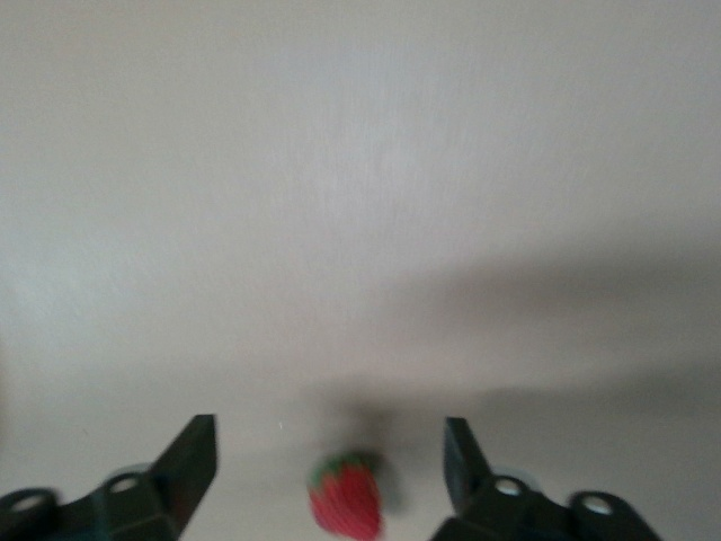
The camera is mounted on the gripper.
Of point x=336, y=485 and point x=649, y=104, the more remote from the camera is point x=336, y=485.
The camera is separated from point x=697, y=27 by 14.9 cm.
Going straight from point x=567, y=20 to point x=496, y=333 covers 12.2 cm.
